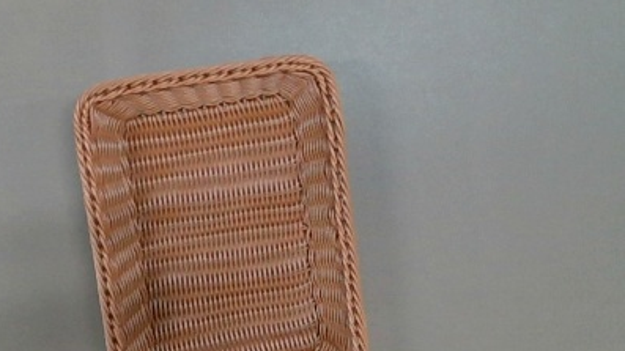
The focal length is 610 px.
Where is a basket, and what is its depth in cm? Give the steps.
Pixel: (214, 167)
Edge pixels: (94, 263), (352, 228)
Apparent span = sqrt((352 - 94)^2 + (263 - 228)^2) = 260 px
Actual span: about 24.4 cm
Depth = focal length * actual span / apparent span = 610 * 24.4 / 260 = 57.2 cm
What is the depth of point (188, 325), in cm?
63.6
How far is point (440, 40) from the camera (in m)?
0.607
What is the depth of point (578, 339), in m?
0.637
